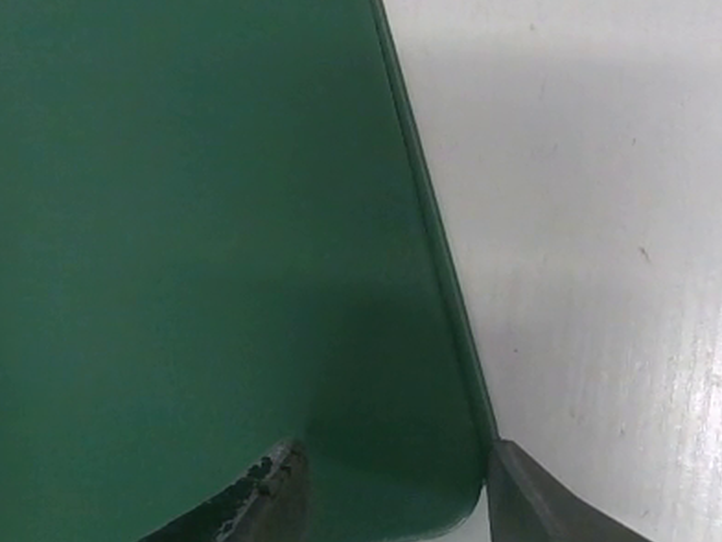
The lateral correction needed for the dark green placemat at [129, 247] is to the left.
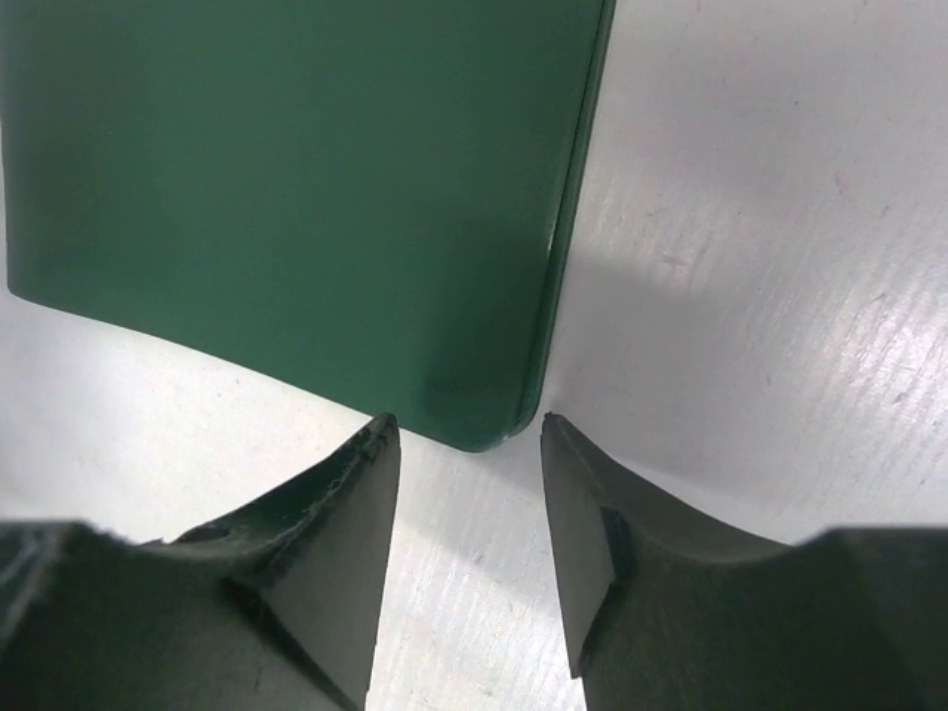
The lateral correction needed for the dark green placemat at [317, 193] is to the left.
